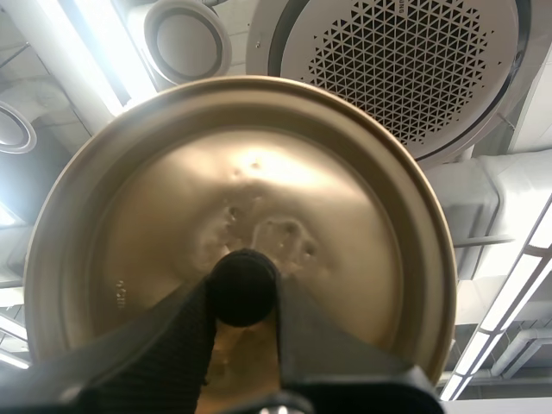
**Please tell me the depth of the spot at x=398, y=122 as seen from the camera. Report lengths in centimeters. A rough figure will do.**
About 120 cm.

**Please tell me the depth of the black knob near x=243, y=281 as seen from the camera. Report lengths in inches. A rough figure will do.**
Close to 5 in.

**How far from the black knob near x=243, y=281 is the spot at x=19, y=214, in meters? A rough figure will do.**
The distance is about 2.81 m.

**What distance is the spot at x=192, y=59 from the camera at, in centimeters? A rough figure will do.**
The camera is 121 cm from the spot at x=192, y=59.

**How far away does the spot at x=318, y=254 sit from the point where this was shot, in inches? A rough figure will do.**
6 in or so.

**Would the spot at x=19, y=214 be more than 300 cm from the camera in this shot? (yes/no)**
no

